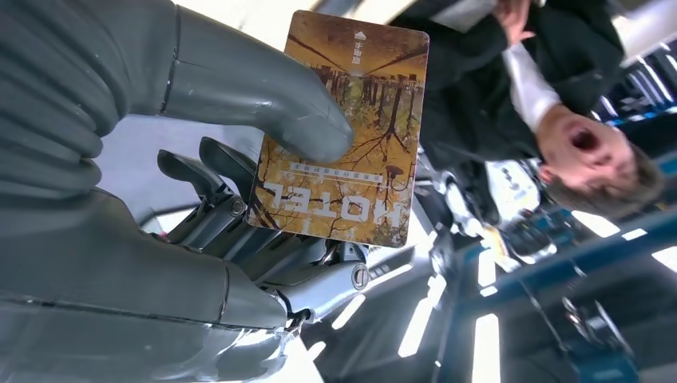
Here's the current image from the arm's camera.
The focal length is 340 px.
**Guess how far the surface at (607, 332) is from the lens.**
Close to 1.71 meters.

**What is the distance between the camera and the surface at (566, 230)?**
Somewhere near 3.13 meters.

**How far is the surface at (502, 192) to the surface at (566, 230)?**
I'd say 1.81 meters.

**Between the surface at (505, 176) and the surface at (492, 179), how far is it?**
0.09 meters

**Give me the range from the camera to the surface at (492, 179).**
About 1.84 meters from the camera.

